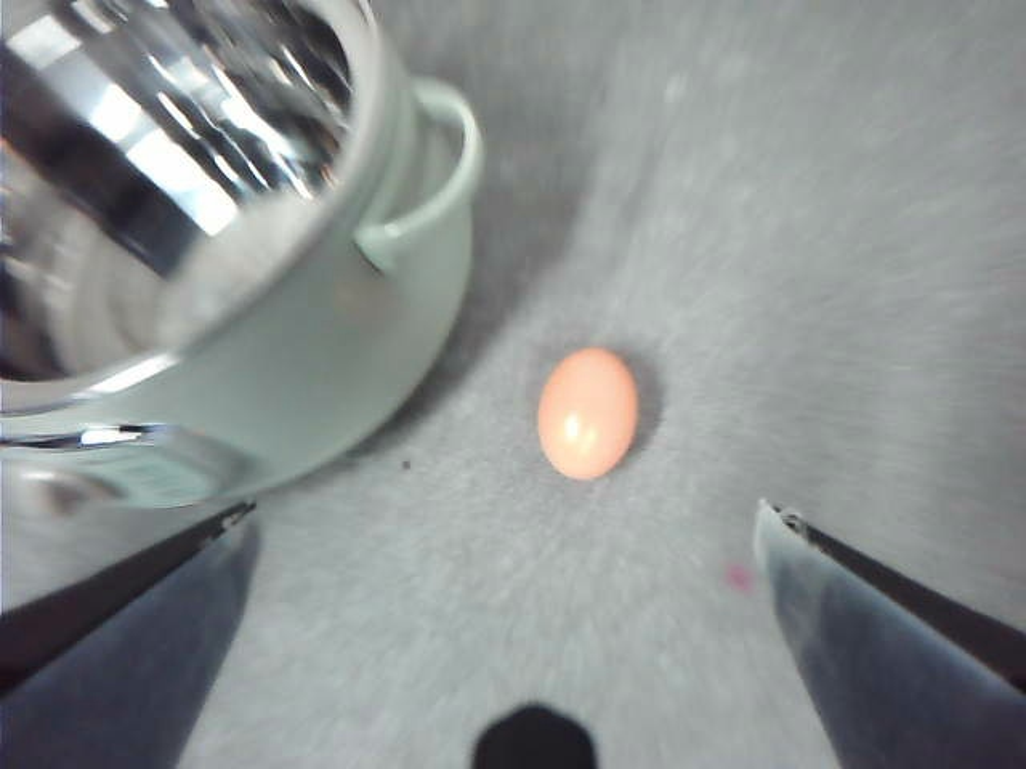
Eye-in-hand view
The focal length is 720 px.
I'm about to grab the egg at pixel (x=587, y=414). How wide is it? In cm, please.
Around 4.4cm across.
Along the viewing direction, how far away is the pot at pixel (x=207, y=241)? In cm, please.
40.0cm or so.
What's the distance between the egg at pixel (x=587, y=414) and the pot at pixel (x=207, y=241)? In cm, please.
The distance is about 24.2cm.
